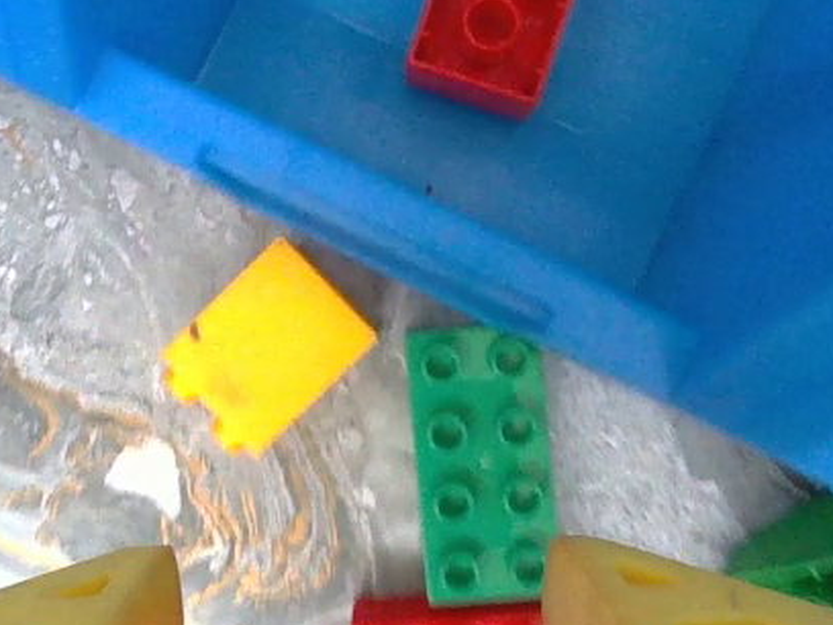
Which way the small green lego @ [831, 554] moves to reach the green brick @ [472, 378], left or right in the image: left.
The way the green brick @ [472, 378] must go, vertically in the frame, to land at the small green lego @ [831, 554] is down.
